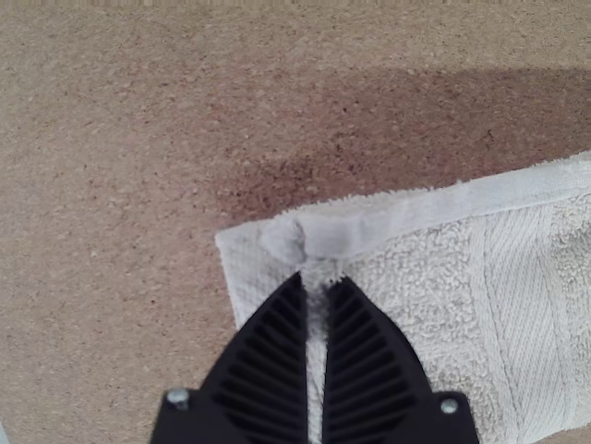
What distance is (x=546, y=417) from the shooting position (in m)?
0.14

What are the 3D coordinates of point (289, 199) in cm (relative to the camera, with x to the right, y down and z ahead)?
(-0.8, -0.9, 14.5)

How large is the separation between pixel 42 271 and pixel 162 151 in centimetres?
5.8

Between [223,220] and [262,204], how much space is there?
0.01 meters

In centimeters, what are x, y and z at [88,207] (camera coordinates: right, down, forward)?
(-7.1, -0.7, 14.3)

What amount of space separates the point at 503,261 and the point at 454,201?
2.2cm

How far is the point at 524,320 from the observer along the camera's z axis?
0.453 feet

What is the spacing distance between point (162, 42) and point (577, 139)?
0.453ft

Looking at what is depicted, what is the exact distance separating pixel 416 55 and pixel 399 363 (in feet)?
0.30

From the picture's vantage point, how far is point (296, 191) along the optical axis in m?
0.14

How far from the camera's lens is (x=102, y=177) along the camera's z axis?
0.14 meters

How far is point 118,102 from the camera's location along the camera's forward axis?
0.14m

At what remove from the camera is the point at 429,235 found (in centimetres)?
13.6

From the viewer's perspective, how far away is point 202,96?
142 mm

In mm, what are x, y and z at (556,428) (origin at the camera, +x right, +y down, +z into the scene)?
(81, 67, 143)

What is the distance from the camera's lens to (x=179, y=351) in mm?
147

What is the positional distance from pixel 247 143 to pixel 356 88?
36 millimetres

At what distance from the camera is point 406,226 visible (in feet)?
0.44
